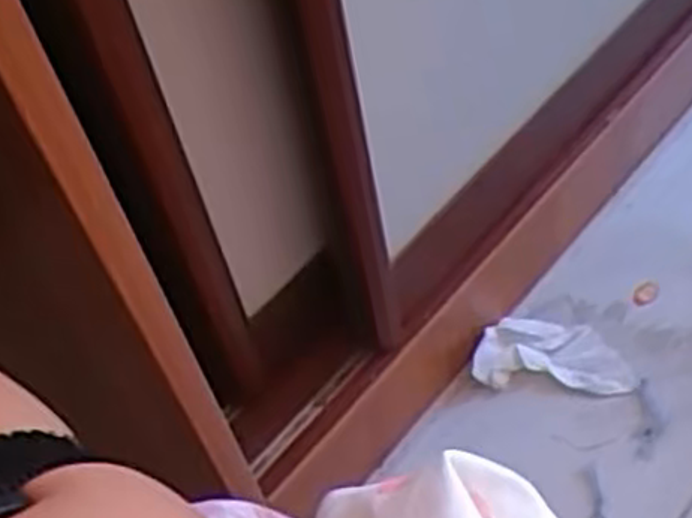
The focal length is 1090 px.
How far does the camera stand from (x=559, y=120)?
2.513 ft

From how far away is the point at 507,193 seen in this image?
2.347 feet

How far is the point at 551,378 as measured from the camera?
0.781 metres

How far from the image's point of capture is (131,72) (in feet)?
1.676

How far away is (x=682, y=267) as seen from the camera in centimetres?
82.4

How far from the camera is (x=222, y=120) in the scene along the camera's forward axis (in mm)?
722

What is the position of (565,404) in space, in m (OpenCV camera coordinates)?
(0.158, 0.105, 0.767)

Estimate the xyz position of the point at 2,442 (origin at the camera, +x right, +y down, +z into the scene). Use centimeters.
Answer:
(-7.9, 4.4, 27.4)

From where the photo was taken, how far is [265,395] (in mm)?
699

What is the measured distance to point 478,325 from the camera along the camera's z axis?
791mm

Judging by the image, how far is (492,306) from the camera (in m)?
0.791

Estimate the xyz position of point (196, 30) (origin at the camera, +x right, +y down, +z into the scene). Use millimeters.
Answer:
(-79, -126, 648)
